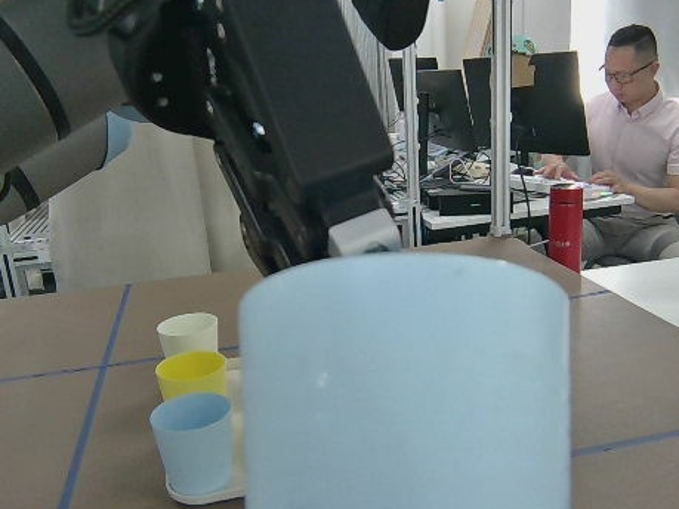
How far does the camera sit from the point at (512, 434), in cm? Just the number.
14.2
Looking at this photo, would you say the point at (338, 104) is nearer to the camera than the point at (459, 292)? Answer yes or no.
No
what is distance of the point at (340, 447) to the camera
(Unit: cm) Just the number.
14.1
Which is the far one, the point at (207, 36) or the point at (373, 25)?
point at (373, 25)
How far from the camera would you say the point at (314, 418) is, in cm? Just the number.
14.4
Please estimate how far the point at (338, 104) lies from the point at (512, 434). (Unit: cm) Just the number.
11.1
